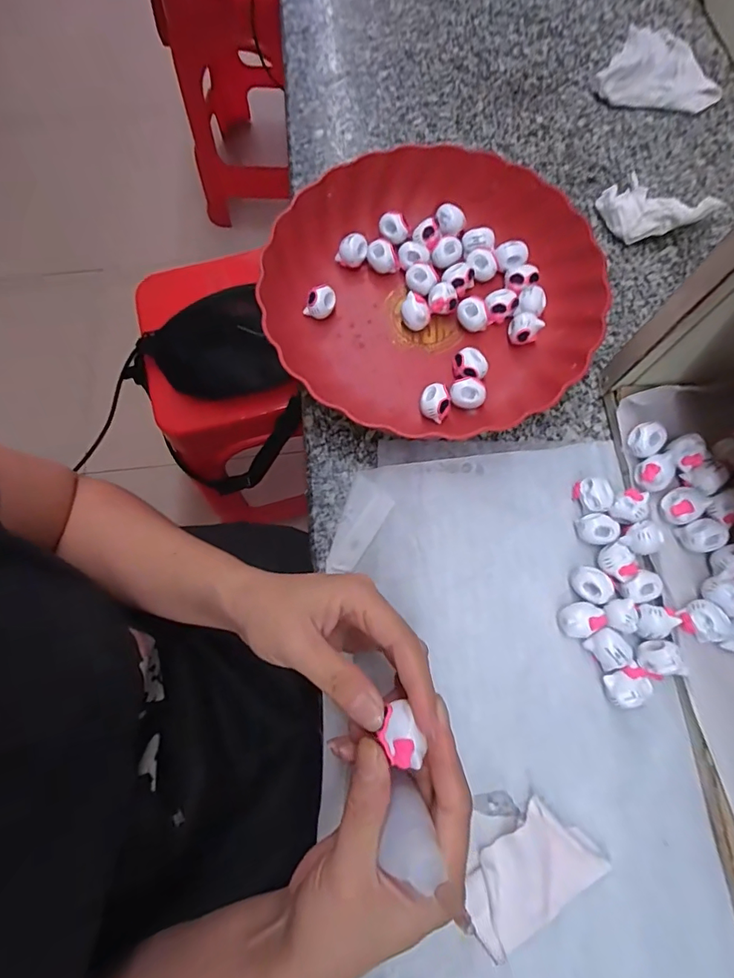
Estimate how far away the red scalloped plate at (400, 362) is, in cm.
35.3
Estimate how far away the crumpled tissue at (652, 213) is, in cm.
37.7
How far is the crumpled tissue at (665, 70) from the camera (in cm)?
43.6
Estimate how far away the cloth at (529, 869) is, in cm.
26.0
